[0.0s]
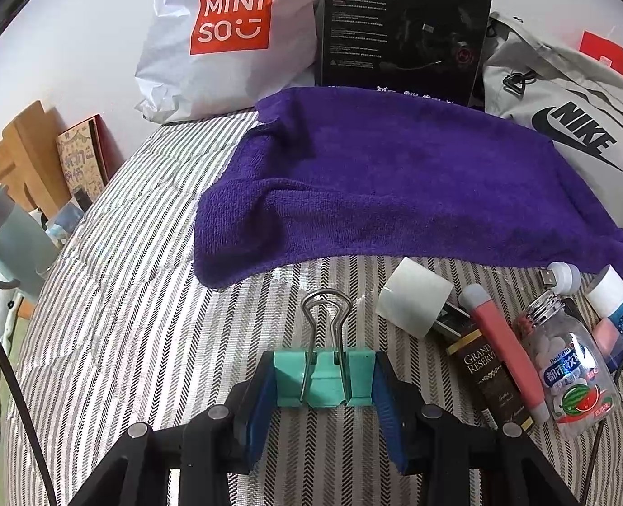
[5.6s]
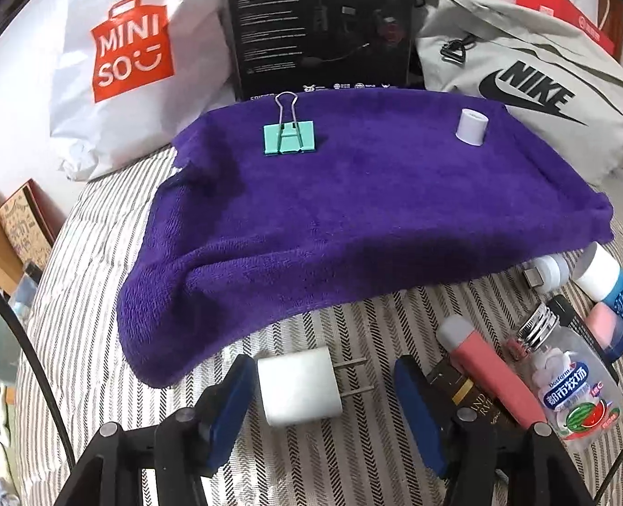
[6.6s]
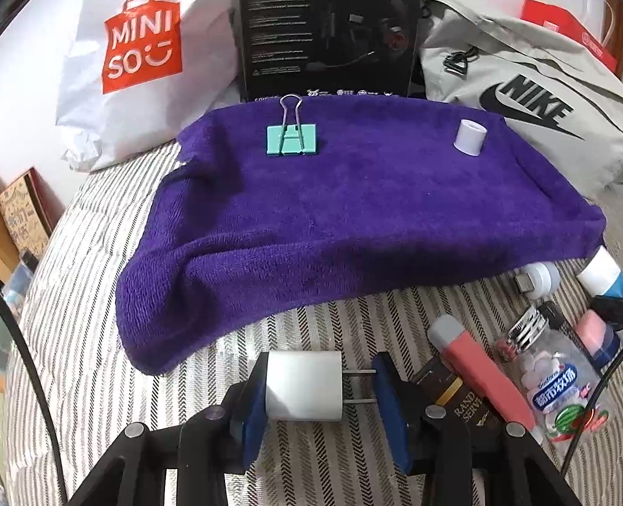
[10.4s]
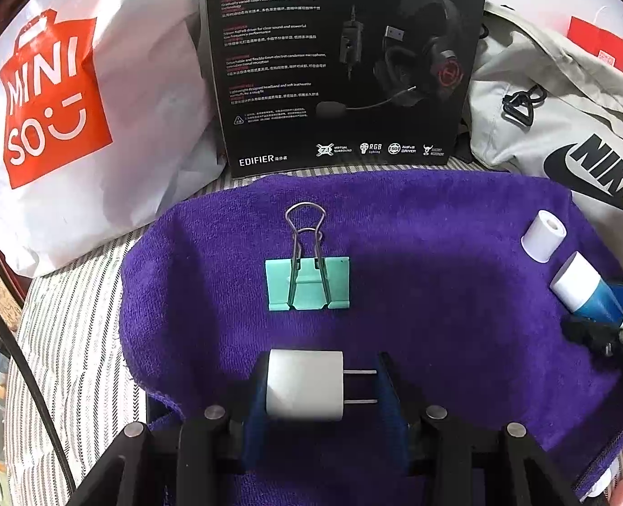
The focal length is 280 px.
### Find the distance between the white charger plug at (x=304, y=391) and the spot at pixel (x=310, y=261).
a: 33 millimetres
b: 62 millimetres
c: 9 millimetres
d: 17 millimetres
b: 62 millimetres

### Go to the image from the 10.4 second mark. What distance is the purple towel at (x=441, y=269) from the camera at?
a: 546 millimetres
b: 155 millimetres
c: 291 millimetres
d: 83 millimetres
b: 155 millimetres

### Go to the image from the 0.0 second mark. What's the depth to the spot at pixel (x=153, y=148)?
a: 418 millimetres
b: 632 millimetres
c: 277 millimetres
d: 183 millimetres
c: 277 millimetres

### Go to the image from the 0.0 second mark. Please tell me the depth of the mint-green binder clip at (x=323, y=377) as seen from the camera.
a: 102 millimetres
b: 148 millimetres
a: 102 millimetres

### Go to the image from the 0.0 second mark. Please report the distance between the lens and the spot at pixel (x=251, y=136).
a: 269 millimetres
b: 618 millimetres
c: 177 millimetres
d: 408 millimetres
c: 177 millimetres

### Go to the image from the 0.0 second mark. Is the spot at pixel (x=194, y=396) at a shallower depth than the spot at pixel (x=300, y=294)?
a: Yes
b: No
a: Yes

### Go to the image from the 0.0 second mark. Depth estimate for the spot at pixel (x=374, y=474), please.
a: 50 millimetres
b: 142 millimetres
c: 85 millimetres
c: 85 millimetres

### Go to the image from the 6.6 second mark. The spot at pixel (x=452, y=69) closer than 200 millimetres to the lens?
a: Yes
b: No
b: No

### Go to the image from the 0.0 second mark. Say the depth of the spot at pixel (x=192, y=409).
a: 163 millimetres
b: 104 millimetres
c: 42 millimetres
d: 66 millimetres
b: 104 millimetres

